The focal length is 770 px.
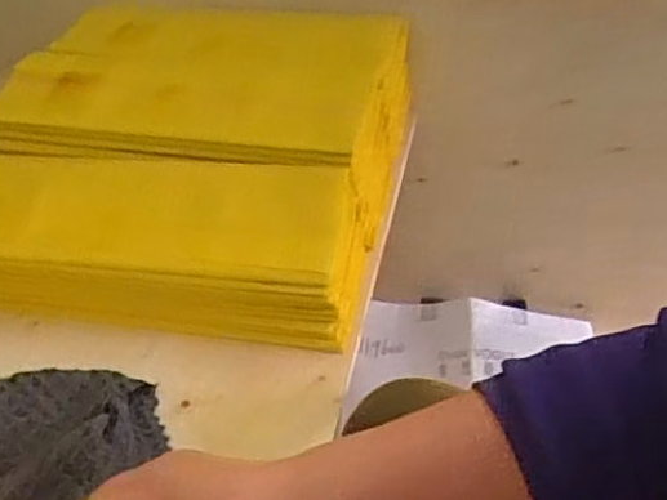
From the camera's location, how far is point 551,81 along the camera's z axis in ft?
2.94

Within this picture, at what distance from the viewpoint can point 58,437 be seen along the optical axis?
1.741 feet

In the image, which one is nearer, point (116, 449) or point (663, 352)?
point (663, 352)

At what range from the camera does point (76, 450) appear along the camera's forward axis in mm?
521

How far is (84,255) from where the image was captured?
60.8 cm

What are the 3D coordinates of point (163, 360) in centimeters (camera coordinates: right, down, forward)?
(-13.6, 8.8, 60.3)

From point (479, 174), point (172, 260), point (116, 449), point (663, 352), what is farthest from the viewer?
point (479, 174)

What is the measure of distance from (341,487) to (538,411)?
104 millimetres

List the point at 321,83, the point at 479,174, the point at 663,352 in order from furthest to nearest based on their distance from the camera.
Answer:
the point at 479,174, the point at 321,83, the point at 663,352

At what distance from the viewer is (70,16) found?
1049mm

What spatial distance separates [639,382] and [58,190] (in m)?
0.50

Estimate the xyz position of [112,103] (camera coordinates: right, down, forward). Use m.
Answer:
(-0.231, -0.153, 0.790)

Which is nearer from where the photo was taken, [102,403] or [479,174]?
[102,403]

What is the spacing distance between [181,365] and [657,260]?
67.7 cm

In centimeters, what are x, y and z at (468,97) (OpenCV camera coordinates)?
(16.0, -18.1, 92.0)

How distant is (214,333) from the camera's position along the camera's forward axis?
63.1 cm

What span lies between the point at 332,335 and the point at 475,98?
16.82 inches

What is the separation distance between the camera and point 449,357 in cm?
98.9

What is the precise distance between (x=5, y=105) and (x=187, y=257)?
30.3cm

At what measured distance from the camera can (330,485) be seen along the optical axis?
0.38 meters

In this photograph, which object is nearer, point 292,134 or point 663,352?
point 663,352

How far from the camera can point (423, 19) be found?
0.87 meters

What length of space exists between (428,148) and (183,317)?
445 millimetres
